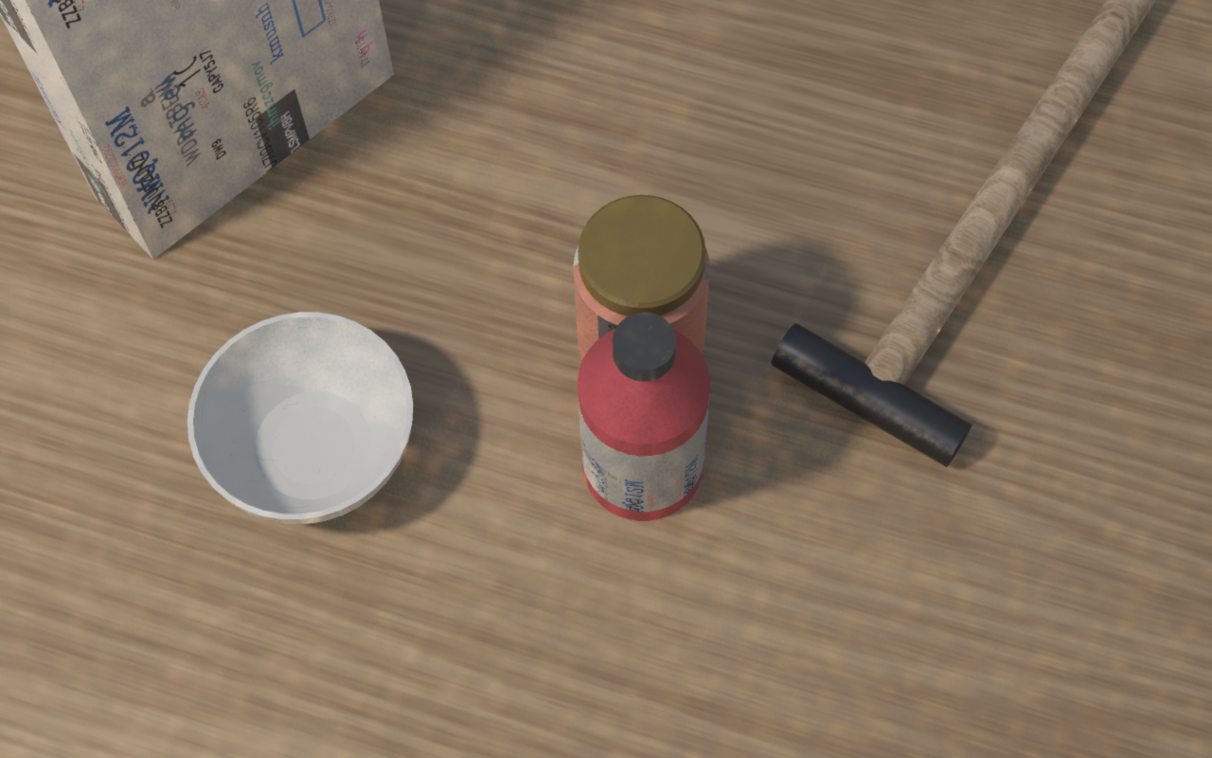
What's the spatial distance between the bottle at (643, 418) and the bowl at (300, 417) in centimetres? A rough figure will do. Format: JSON
=> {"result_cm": 23}
Is the bottle at (643, 418) less than 46 cm from the camera? Format: JSON
=> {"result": false}
Give me the range from the camera to the bowl at (300, 417). Give it in centimetres. A rough figure will do. Format: JSON
=> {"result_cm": 104}
If I'm looking through this camera, how far away is the jar at (640, 269) in centimetres? A rough figure will do. Format: JSON
=> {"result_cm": 95}
Could you tell me how far apart the spot at (264, 447) and the spot at (785, 726) really are in centimetres? A rough figure will do. Format: JSON
=> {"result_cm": 32}
